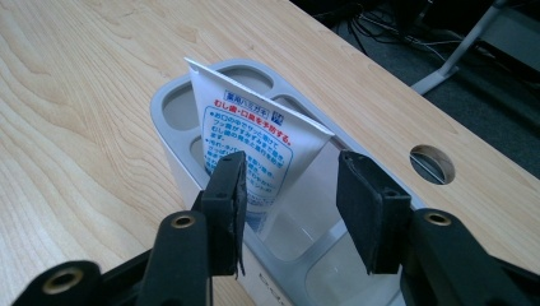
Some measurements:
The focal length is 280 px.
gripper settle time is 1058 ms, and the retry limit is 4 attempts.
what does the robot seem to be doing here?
picking up or placing a tube in a holder
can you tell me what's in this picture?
a black two-fingered gripper is over a light plastic holder with a white tube covered in japanese text, on a wooden desk.
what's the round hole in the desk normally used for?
passing cables through
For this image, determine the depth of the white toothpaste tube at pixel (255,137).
109 millimeters.
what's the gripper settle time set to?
the gripper settle time is 1058 ms.
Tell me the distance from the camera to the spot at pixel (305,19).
418 millimeters.
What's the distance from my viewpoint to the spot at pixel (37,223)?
207 millimeters.
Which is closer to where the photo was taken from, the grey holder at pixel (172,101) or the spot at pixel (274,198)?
The spot at pixel (274,198).
